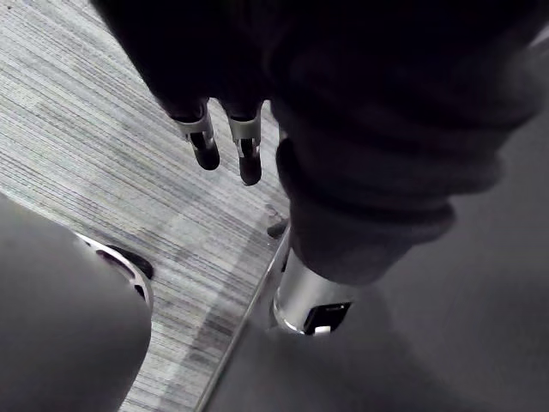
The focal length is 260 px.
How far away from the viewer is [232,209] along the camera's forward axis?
24.01 inches

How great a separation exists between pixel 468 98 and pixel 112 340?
195mm

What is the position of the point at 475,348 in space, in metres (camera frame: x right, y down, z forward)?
(0.084, 0.059, 0.112)

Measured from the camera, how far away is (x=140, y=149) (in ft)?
1.800

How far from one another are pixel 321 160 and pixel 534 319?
11.2 centimetres

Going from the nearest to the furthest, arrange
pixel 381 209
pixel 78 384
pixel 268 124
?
pixel 381 209
pixel 78 384
pixel 268 124

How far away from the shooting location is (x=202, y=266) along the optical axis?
576mm

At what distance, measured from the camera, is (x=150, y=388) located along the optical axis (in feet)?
1.709

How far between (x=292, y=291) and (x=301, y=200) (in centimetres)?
4.0

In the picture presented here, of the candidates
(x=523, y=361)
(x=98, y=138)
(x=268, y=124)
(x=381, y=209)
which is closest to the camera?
(x=381, y=209)

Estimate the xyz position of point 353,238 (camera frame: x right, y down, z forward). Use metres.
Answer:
(0.018, 0.006, 0.066)

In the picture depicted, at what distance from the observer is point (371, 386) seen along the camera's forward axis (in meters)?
0.147

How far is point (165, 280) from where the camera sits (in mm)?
547

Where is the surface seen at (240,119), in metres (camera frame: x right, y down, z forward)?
(-0.023, -0.053, 0.146)

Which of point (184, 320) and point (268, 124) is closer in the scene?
point (184, 320)

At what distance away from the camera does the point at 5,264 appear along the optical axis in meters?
0.117

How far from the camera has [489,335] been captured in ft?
0.362

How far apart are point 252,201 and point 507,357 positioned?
55.9 cm

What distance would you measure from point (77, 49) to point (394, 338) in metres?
0.733

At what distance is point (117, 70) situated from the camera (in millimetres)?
546

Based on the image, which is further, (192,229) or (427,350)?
(192,229)

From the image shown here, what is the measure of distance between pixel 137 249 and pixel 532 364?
58.6cm
